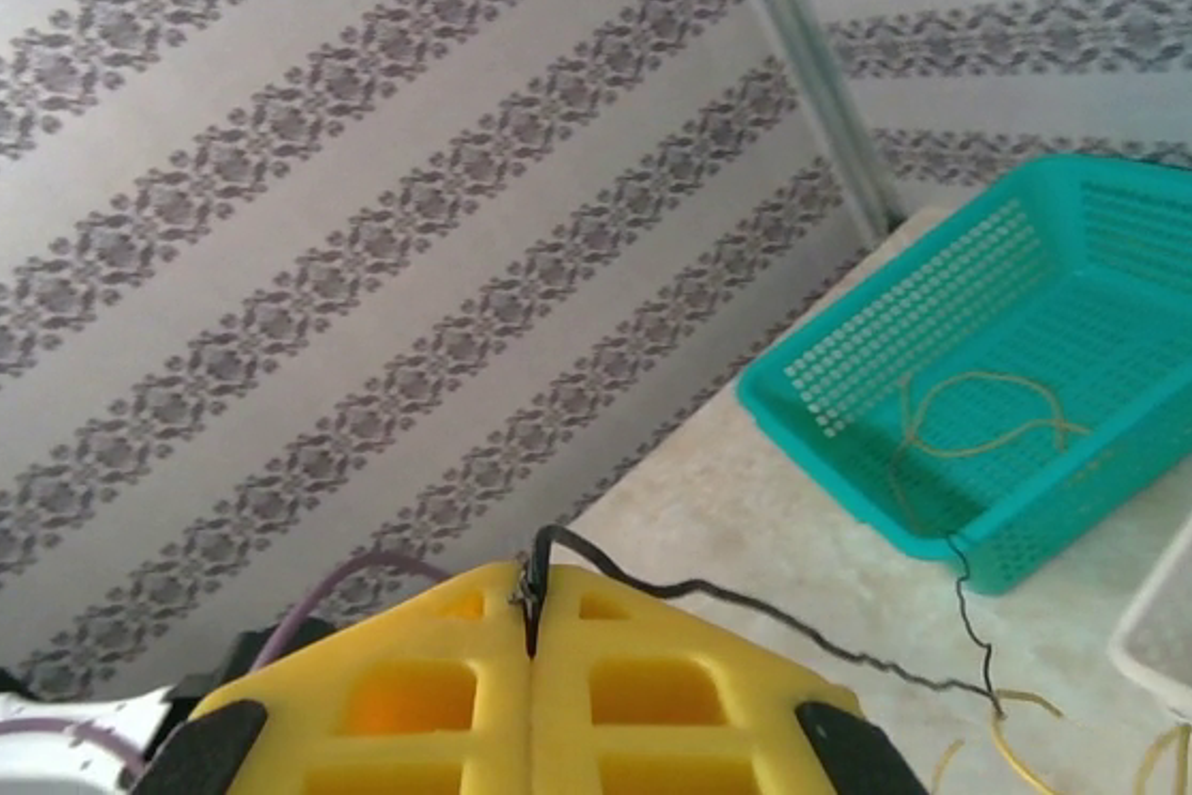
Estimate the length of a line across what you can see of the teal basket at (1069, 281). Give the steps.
Physical size ≈ 25.7 cm
Opposite edges: (934, 232), (1132, 495)
Size in pixels = √((1132 - 934)² + (495 - 232)²) = 329 px
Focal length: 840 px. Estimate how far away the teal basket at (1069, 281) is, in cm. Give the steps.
Depth = focal length × physical size / size in pixels = 840 × 25.7 / 329 = 65.6 cm
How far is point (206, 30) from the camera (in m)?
0.687
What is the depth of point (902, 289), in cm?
71.6
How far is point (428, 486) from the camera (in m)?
0.856
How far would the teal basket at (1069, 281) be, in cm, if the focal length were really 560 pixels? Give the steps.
Depth = focal length × physical size / size in pixels = 560 × 25.7 / 329 = 43.7 cm
